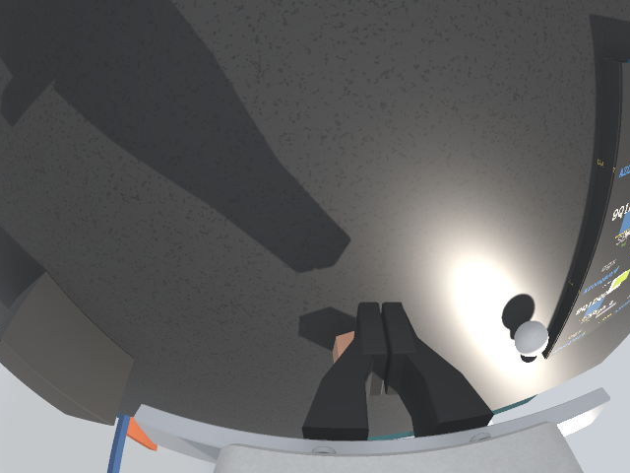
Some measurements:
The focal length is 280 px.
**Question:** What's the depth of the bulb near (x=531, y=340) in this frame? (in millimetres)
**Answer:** ~123 millimetres.

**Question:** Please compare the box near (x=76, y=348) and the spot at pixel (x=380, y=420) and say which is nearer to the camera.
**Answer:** The box near (x=76, y=348).

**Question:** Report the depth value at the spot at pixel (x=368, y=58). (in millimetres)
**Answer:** ~64 millimetres.

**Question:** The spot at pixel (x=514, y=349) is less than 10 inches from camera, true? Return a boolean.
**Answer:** True

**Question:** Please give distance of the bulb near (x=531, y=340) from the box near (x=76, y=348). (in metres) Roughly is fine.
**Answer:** ~0.27 metres.

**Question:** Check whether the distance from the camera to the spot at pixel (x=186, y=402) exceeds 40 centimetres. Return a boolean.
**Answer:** False

